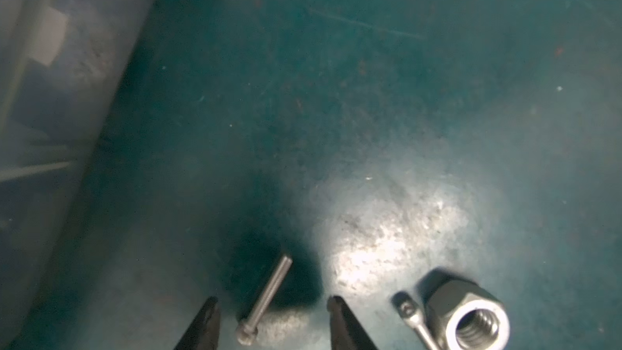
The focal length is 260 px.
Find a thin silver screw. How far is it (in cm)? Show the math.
Pixel: (248, 324)
Edge pixels: (240, 343), (284, 253)
Apparent size = sqrt((284 - 240)^2 + (343 - 253)^2) = 100 px
Real size ≈ 3.9 cm
Distance from the camera = focal length * real size / apparent size = 260 * 3.9 / 100 = 10.1 cm
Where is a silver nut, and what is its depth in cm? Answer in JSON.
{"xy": [470, 324], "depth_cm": 10.4}
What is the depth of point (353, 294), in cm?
10.5
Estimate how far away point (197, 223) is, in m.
0.10
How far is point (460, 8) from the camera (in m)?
0.09
